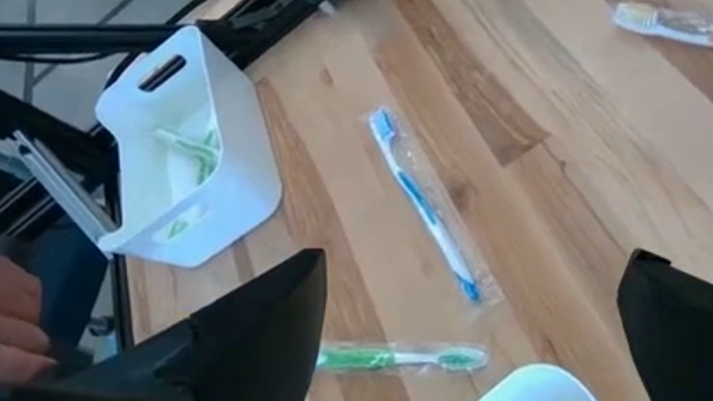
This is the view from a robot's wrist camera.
Input: Q: lateral offset of the toothbrush at (381, 122) from the end effector's fingertips. Don't use digits.
Output: Forty-six millimetres left.
Input: Give the along-axis distance from the fingertip plane to the toothbrush at (381, 122). Don't use digits.
Output: Three hundred fifty-eight millimetres.
